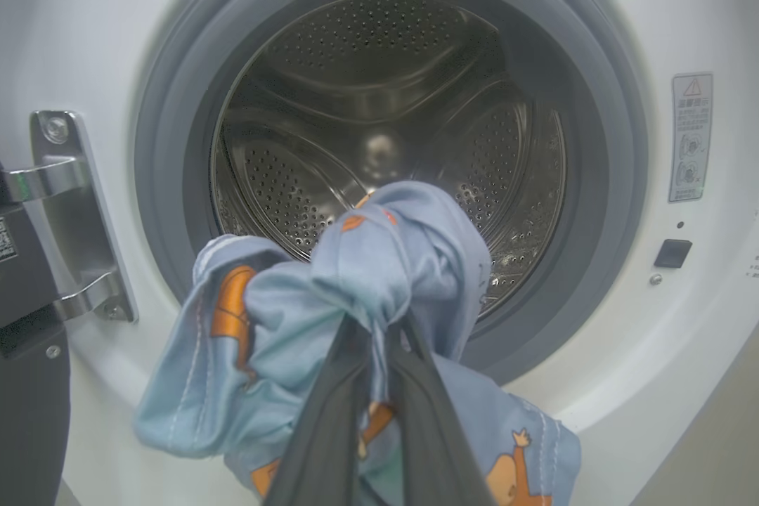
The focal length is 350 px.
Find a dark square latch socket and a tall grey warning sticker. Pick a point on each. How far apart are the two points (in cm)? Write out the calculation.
Dark square latch socket: pixel (673, 253), depth ~ 24.9 cm
Tall grey warning sticker: pixel (691, 137), depth ~ 21.2 cm
Difference across the image ~ 7.4 cm
Depth difference = 24.9 - 21.2 = 3.7 cm
Distance = sqrt(difference across the image**2 + depth difference**2) = sqrt(7.4**2 + 3.7**2) = 8.3 cm
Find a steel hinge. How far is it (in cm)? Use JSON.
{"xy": [71, 218], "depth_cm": 20.3}
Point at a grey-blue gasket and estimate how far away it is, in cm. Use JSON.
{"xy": [599, 210], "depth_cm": 23.6}
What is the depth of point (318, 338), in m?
0.099
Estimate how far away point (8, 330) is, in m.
0.174
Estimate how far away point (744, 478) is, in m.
0.574
